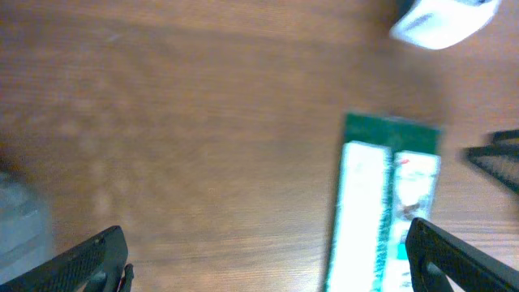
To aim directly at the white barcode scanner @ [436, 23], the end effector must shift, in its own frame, up.
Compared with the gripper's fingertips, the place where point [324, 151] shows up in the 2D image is higher.
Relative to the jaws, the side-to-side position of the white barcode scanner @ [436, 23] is 22 centimeters to the right.
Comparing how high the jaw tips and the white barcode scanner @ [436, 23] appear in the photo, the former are lower.
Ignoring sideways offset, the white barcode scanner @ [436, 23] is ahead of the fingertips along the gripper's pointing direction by 28 centimeters.
